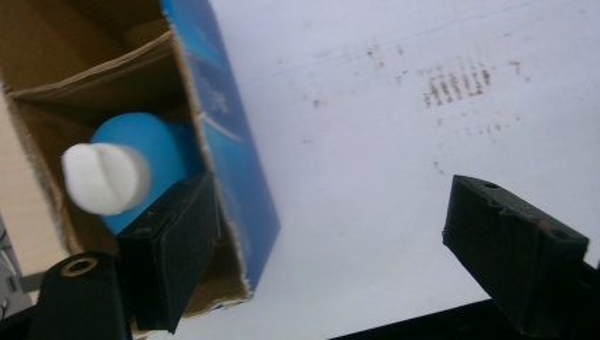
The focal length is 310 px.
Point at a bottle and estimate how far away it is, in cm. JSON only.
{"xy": [140, 155], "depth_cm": 15.3}
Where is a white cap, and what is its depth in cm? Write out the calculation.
Position in the image: (105, 167)
Opposite edges: (106, 143), (106, 214)
Size in the image = 214 - 143 = 71 px
Physical size: about 3.3 cm
Distance = focal length * physical size / size in the image = 310 * 3.3 / 71 = 14.4 cm
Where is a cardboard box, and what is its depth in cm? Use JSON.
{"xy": [109, 38], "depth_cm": 28.6}
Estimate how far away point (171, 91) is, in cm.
25.7
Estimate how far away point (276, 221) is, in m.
0.331
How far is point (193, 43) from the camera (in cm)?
18.9
